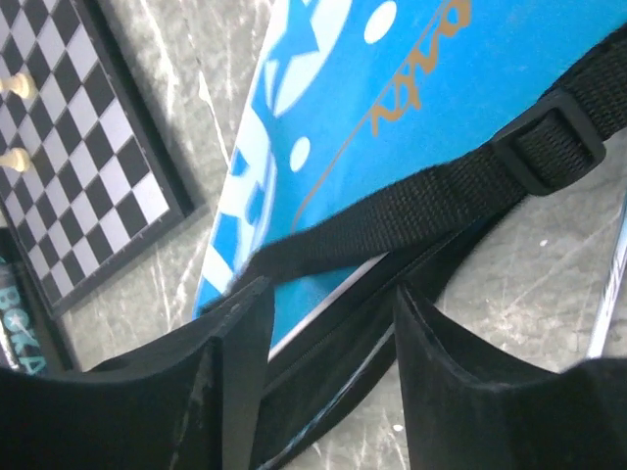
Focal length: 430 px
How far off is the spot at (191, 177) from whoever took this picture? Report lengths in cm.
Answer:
approximately 37.4 cm
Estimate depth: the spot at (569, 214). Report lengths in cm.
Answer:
approximately 21.0 cm
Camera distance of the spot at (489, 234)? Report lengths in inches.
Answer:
approximately 9.3 in
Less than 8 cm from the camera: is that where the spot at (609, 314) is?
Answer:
no
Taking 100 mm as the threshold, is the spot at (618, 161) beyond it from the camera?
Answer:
yes
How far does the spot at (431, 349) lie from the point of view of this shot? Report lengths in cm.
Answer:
approximately 8.2 cm
